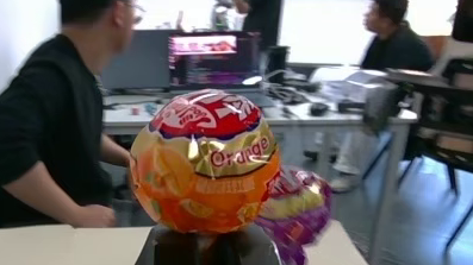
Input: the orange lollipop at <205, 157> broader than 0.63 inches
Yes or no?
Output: Yes
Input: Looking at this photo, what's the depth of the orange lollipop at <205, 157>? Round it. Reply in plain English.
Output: 3 inches or so.
